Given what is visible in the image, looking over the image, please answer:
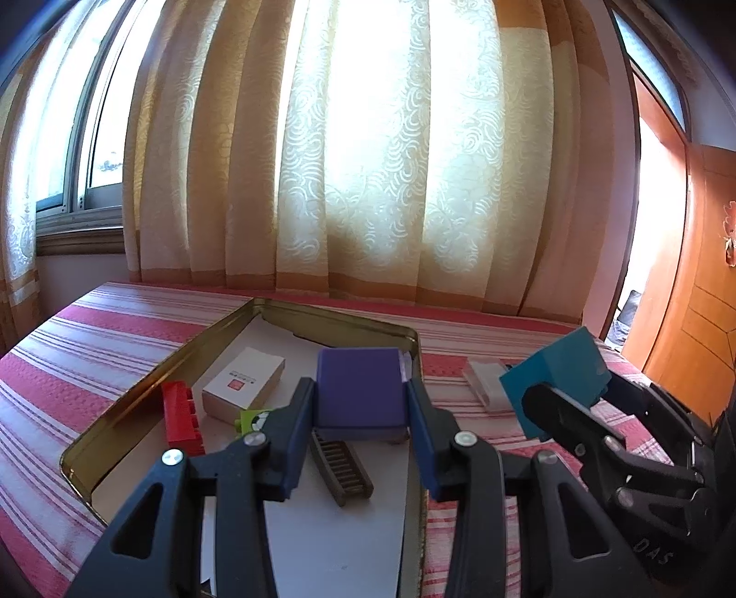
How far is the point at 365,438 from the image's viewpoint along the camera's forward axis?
11.0cm

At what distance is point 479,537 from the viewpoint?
0.042 m

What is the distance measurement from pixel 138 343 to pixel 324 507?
0.290m

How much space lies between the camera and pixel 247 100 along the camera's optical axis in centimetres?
31.6

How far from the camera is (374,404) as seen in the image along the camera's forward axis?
4.29 inches

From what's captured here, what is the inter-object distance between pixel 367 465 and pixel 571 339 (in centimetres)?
15.7

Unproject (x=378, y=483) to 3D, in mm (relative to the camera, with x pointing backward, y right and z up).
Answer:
(-169, 13, -117)

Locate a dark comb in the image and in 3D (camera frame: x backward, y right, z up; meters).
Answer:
(343, 467), at (-0.164, -0.011, -0.100)

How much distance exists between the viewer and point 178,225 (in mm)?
396

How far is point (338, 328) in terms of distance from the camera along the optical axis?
320 millimetres

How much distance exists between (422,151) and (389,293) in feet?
0.846

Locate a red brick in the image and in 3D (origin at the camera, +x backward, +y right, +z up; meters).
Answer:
(182,416), at (-0.148, -0.116, -0.067)

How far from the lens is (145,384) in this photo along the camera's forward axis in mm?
154

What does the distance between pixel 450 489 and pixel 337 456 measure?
0.123 m

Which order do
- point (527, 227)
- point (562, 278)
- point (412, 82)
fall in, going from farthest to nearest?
1. point (562, 278)
2. point (527, 227)
3. point (412, 82)

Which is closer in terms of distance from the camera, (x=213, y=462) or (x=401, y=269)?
(x=213, y=462)

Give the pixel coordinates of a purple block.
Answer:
[359,389]

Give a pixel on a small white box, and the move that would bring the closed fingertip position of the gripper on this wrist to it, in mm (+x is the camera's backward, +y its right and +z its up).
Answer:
(244, 384), offset (-74, -91, -21)

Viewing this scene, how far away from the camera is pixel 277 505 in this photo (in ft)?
0.459

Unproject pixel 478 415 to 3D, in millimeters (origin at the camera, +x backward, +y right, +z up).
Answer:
(-256, 121, -103)

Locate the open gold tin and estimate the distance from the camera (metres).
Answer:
(138, 396), 0.147 metres

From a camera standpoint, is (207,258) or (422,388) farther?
(207,258)
